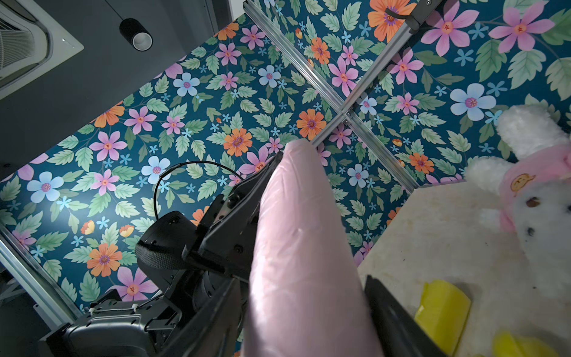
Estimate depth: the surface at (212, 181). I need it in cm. 72.6 cm
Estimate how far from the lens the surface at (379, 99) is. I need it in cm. 62.9 cm
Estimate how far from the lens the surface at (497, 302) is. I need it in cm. 29.3 cm
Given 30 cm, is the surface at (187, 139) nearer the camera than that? no
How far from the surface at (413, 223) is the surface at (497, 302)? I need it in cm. 30.4 cm
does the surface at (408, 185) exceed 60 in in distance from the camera no
